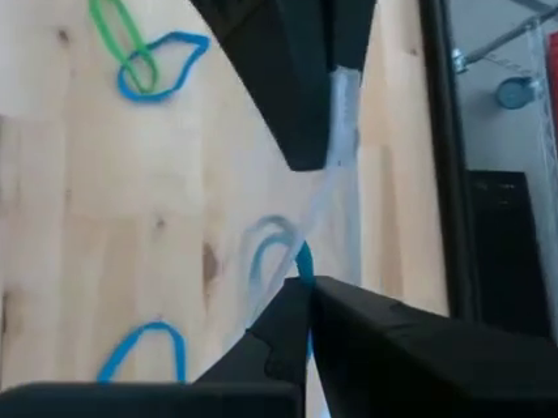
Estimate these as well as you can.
The spot at <435, 384> sits 4.6cm from the camera.
The spot at <248, 375> sits 6.0cm from the camera.
The spot at <459, 190> sits 39.0cm from the camera.
The spot at <29, 311> sits 22.9cm from the camera.
